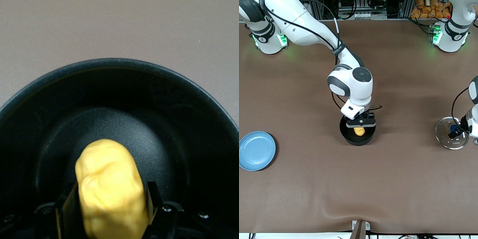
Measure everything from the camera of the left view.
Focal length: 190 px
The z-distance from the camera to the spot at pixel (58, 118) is 7.1 inches.
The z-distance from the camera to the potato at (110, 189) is 5.2 inches.
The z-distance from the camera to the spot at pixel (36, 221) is 4.1 inches.
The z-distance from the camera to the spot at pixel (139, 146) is 7.4 inches.
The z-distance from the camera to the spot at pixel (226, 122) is 4.4 inches.
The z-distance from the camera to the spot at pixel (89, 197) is 5.2 inches.
